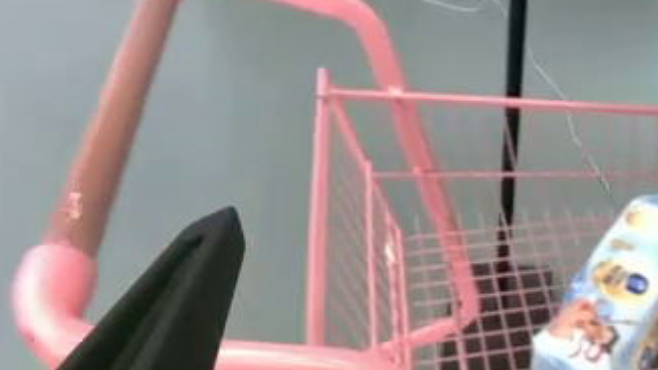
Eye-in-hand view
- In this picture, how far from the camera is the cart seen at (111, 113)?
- 0.45 meters
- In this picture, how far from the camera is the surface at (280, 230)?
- 1.65 meters
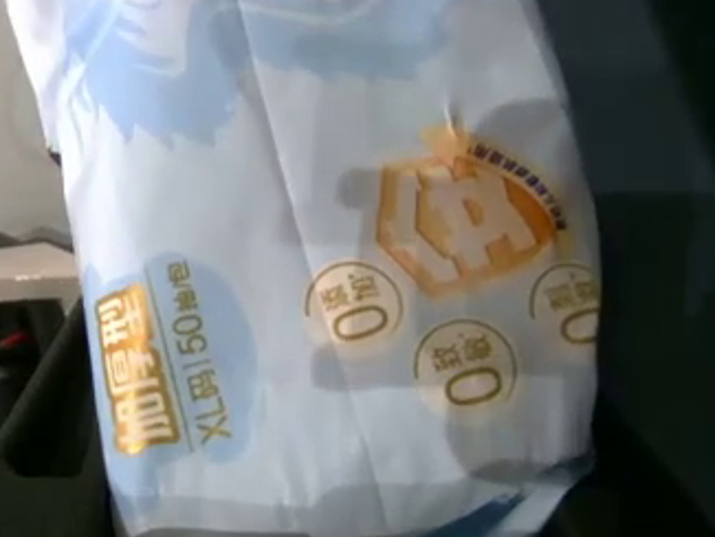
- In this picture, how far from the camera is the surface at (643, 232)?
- 0.20 meters
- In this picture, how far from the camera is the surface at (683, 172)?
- 0.20 meters
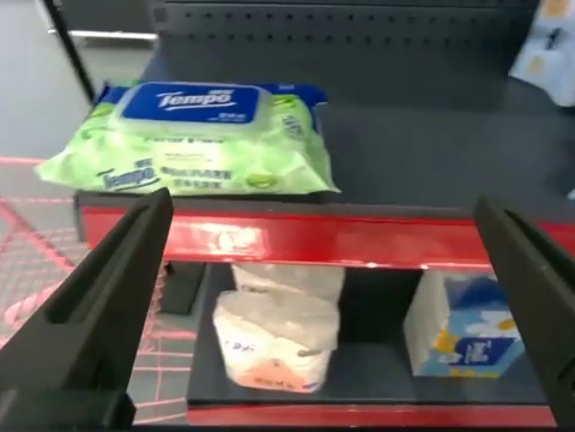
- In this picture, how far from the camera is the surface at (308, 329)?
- 0.51 meters
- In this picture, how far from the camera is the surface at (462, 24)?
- 0.48 meters
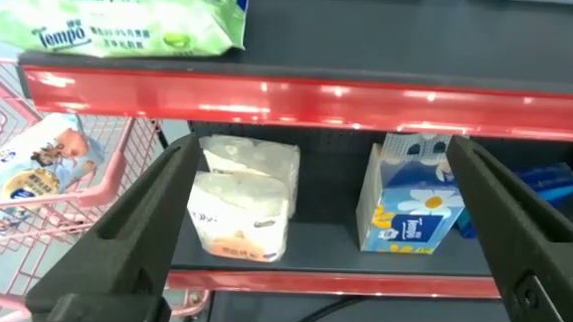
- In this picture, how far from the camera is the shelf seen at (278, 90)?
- 0.27 meters
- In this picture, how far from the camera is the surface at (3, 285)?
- 1.11 meters
